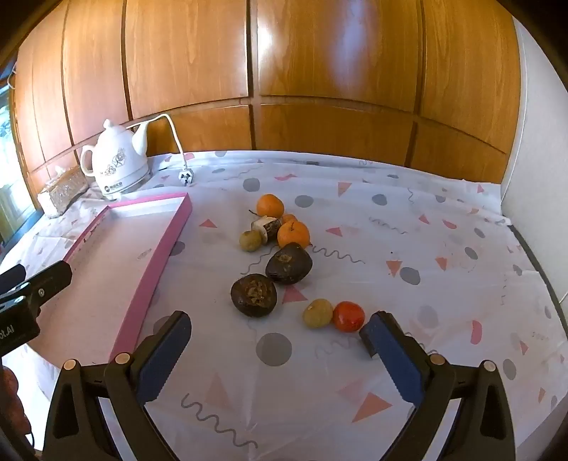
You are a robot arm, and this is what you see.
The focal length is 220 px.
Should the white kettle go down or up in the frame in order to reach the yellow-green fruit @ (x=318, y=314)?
Down
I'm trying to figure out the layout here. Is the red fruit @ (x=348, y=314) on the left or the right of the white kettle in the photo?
Right
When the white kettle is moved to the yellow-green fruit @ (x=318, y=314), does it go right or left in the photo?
Right
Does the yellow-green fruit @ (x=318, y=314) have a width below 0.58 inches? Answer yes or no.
No
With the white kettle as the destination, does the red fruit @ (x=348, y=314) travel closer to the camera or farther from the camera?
Farther
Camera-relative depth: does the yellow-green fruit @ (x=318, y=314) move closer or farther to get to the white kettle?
Farther
